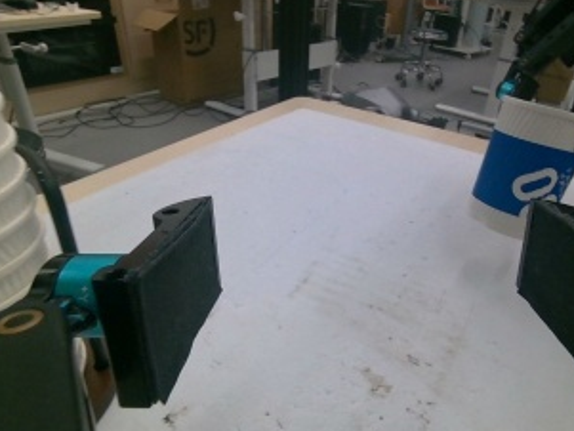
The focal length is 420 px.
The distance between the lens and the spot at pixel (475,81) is 3.433 m.
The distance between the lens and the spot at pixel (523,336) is 0.270 m.
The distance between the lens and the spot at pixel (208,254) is 0.097 m.
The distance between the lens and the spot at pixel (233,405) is 0.233 m.
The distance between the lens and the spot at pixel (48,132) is 2.210 m.
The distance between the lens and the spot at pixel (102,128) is 2.280 m.
